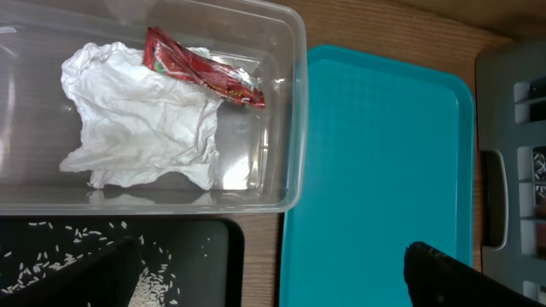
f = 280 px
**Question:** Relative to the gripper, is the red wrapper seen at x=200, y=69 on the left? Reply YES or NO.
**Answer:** YES

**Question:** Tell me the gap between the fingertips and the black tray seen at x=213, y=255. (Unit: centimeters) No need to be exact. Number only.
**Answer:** 24

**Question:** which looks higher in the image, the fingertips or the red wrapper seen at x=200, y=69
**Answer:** the red wrapper seen at x=200, y=69

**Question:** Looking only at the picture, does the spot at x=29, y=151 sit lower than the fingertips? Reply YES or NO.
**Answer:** NO

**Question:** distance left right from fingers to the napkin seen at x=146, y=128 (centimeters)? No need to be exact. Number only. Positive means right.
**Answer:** -13

